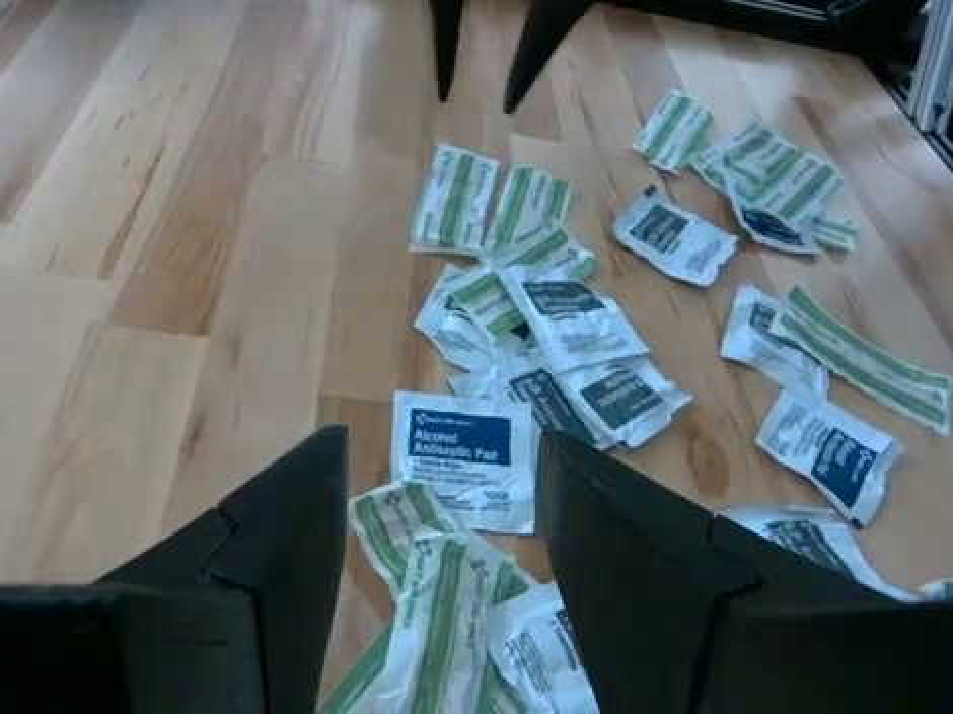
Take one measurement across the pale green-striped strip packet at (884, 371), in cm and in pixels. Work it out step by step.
Real size ≈ 8.5 cm
Edge pixels: (780, 310), (949, 409)
Size in the image = √((949 - 780)² + (409 - 310)²) = 196 px
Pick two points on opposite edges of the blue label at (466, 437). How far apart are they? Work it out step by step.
Real size ≈ 3.6 cm
Edge pixels: (412, 432), (509, 442)
Size in the image = √((509 - 412)² + (442 - 432)²) = 98 px
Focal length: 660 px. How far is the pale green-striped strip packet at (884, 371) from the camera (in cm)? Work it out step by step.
Depth = focal length · real size / size in the image = 660 · 8.5 / 196 = 28.6 cm
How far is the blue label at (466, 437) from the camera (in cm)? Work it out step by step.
Depth = focal length · real size / size in the image = 660 · 3.6 / 98 = 24.2 cm
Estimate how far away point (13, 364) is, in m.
0.23
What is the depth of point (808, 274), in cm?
34.2
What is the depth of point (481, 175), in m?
0.34
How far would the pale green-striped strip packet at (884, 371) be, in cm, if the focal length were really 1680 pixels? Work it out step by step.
Depth = focal length · real size / size in the image = 1680 · 8.5 / 196 = 72.9 cm
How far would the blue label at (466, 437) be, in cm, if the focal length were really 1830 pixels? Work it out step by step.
Depth = focal length · real size / size in the image = 1830 · 3.6 / 98 = 67.2 cm
